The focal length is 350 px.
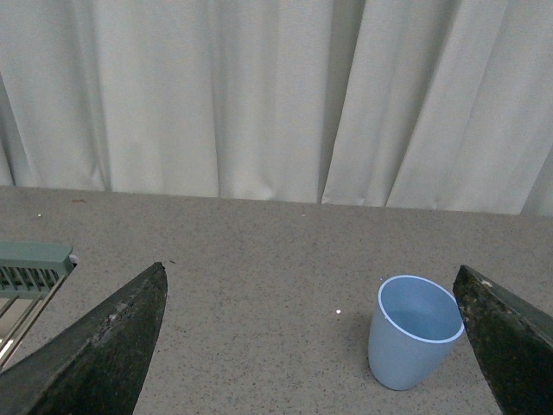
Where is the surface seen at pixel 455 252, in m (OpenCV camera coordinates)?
(0.296, 0.065, 0.565)

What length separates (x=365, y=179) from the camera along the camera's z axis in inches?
24.52

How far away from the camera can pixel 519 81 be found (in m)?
0.529

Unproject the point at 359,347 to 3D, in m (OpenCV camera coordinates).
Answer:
(0.098, 0.157, 0.400)

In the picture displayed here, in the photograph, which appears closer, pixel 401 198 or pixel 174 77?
pixel 174 77

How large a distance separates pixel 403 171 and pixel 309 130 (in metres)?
0.184

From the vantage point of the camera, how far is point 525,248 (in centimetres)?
58.3

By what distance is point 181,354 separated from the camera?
0.379 metres

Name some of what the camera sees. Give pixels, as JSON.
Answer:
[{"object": "blue cup", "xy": [413, 329]}]

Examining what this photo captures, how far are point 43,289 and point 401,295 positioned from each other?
469mm

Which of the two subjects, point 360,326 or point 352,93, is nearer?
point 360,326

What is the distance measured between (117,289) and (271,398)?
0.248 meters

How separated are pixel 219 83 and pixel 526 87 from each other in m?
0.483

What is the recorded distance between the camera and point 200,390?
1.138 feet

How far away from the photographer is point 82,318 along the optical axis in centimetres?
7.4

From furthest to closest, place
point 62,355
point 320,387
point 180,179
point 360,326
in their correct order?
1. point 180,179
2. point 360,326
3. point 320,387
4. point 62,355

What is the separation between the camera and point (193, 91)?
548 millimetres

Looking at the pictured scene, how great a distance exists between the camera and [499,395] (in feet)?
0.267
